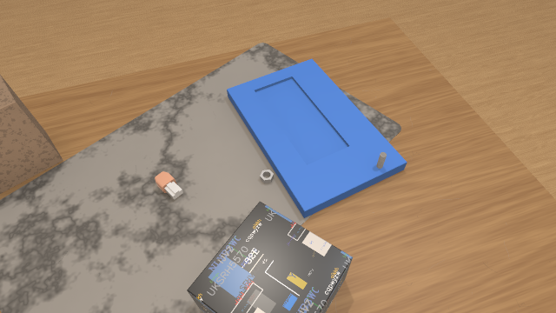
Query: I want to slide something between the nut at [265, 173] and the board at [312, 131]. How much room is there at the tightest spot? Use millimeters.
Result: 4 millimetres.
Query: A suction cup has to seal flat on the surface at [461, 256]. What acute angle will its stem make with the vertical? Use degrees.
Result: 0 deg.
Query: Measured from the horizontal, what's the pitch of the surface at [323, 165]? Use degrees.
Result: 0 deg.
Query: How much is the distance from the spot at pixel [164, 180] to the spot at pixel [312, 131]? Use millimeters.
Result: 170 millimetres.
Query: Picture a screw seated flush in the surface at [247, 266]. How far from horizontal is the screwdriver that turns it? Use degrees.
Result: 90 deg.
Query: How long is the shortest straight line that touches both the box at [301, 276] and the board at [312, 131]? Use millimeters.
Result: 31 millimetres.
